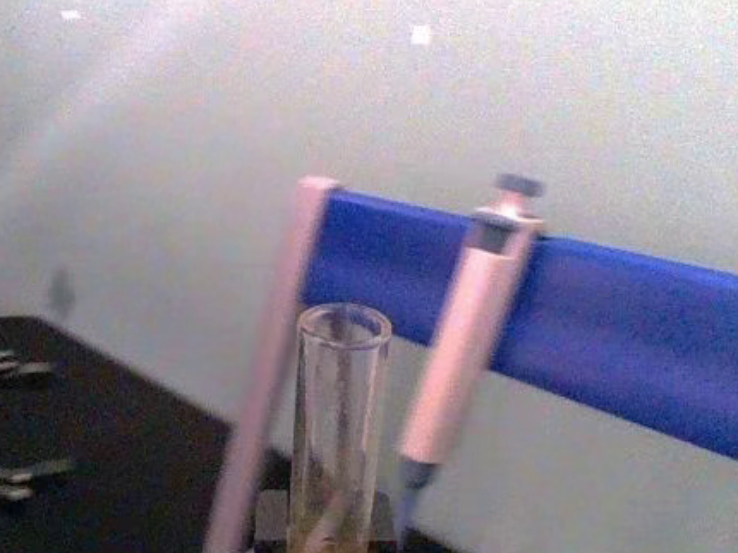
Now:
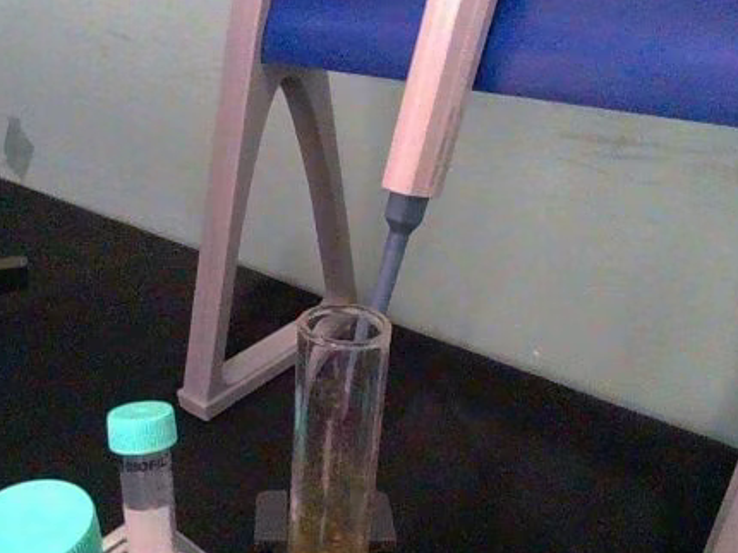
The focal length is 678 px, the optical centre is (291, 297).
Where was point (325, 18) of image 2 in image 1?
[361, 277]
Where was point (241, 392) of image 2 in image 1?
out of view
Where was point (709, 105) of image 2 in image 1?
[694, 428]
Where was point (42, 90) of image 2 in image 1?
[93, 251]
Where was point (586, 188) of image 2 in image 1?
[591, 430]
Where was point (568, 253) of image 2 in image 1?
[574, 487]
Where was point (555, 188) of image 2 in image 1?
[563, 425]
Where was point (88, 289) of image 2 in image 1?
[115, 456]
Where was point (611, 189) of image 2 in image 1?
[615, 436]
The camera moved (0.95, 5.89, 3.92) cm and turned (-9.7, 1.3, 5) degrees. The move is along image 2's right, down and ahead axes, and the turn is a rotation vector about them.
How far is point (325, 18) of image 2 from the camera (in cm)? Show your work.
In image 1: (361, 277)
Lens distortion: small
Without the rotation = (361, 277) rotated by (9.7, -1.3, -5) degrees = (340, 155)
Shift in y = 155 - 18 = 137 px
Pixels from centre = 155 - 297 = -142 px
Depth = (focal length * move down - pixels from centre * move ahead) / shift = (678 * 5.89 - (-142) * 3.92) / 137 = (3993.42 - (-556.64)) / 137 = 4550.06 / 137 = 33.2 cm
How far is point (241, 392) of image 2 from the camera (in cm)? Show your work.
In image 1: out of view, so can't triangulate
Estimated depth: about 42.7 cm
